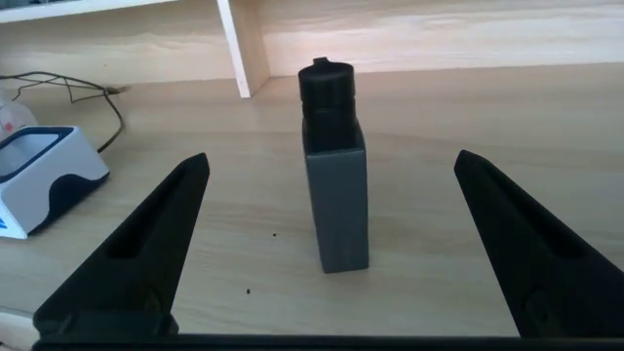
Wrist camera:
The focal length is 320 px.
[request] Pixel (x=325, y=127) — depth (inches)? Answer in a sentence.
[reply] In this image, the depth of pixel (x=325, y=127) is roughly 7 inches.
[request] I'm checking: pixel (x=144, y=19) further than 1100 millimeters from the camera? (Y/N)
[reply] N
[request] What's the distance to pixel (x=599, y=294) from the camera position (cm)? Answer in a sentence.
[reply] The camera is separated from pixel (x=599, y=294) by 6 centimeters.
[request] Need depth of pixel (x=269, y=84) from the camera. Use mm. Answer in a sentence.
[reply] Pixel (x=269, y=84) sits 561 millimeters from the camera.
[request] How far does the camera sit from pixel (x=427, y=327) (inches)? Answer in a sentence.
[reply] The range from the camera to pixel (x=427, y=327) is 8 inches.
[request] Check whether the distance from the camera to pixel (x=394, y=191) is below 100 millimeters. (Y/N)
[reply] N
